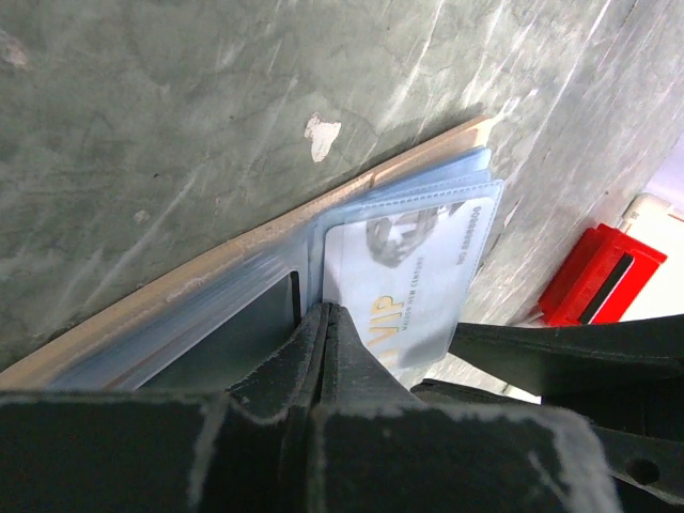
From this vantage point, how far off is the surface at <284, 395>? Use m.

About 0.077 metres from the camera.

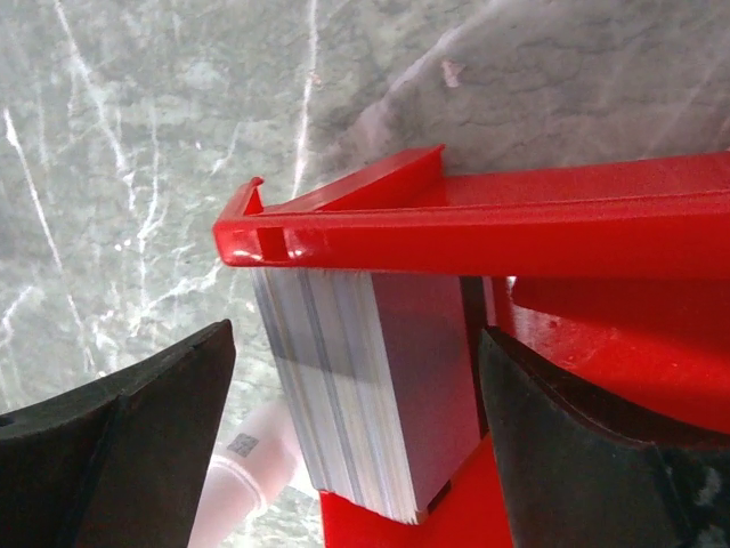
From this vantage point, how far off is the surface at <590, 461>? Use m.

About 0.071 metres from the camera.

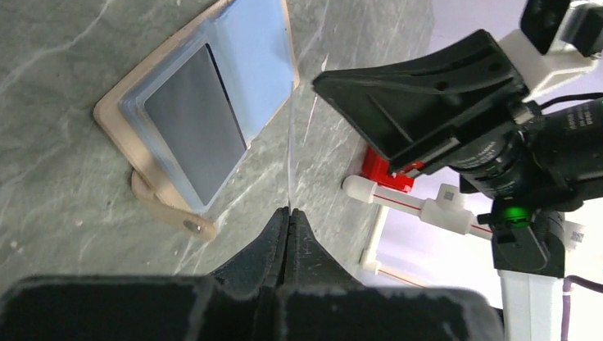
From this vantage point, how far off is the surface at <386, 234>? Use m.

About 0.978 metres from the camera.

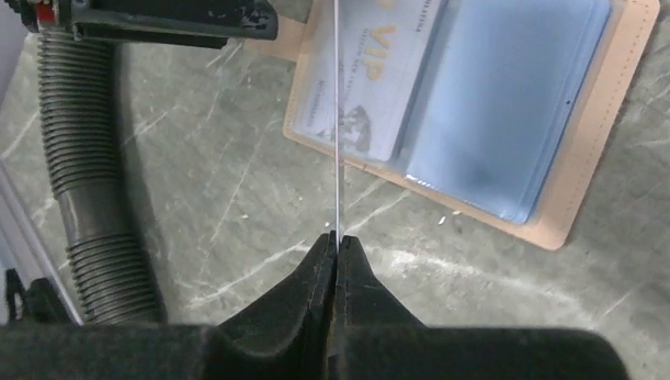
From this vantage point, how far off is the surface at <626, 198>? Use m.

About 0.183 metres from the camera.

